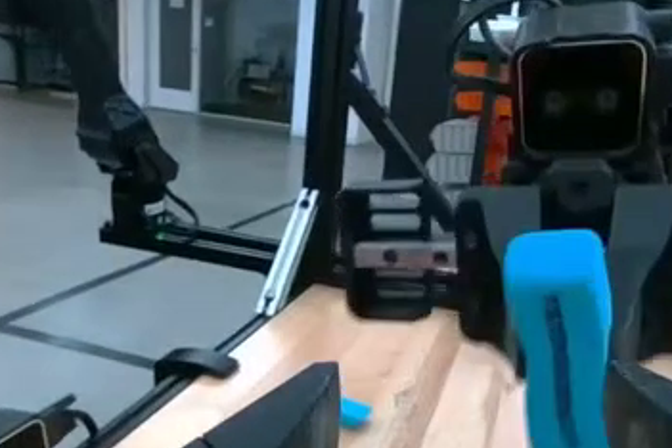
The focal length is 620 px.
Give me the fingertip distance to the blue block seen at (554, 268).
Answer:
The fingertips are 3.4 cm from the blue block seen at (554, 268).
